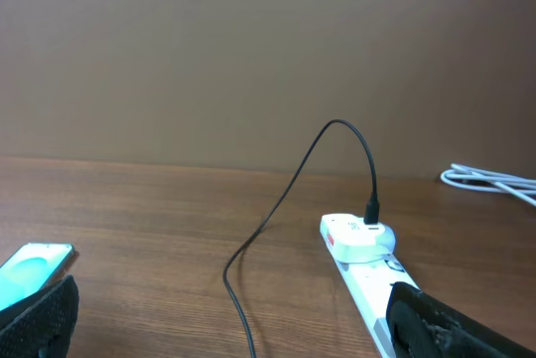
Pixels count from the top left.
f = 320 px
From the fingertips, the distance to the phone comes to 36.5 cm.
